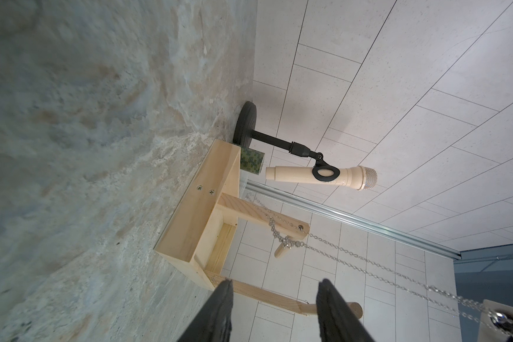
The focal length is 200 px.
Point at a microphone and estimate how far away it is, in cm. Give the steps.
Position in the image: (359, 177)
Opposite edges: (266, 178), (377, 178)
Size in pixels = 377 - 266 = 111 px
True size ≈ 22.5 cm
Depth = focal length * true size / size in pixels = 200 * 22.5 / 111 = 40.5 cm
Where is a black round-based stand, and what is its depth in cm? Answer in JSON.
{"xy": [247, 118], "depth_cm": 35.7}
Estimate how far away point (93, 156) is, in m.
0.102
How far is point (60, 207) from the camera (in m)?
0.093
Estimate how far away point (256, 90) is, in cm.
45.4
